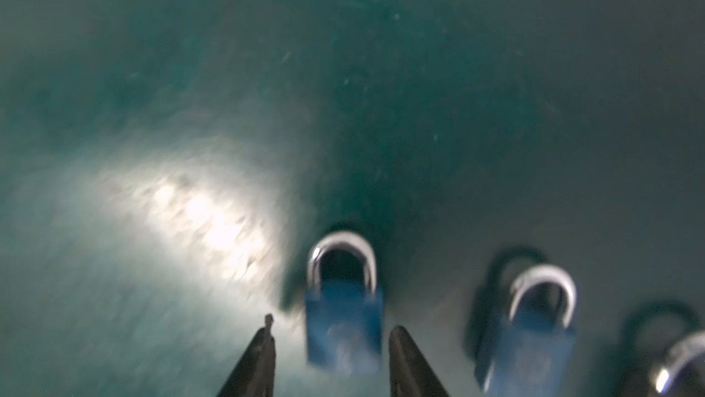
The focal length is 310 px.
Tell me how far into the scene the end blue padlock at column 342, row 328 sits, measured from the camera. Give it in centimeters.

approx. 9.3 cm

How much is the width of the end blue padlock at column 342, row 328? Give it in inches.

approx. 0.9 in

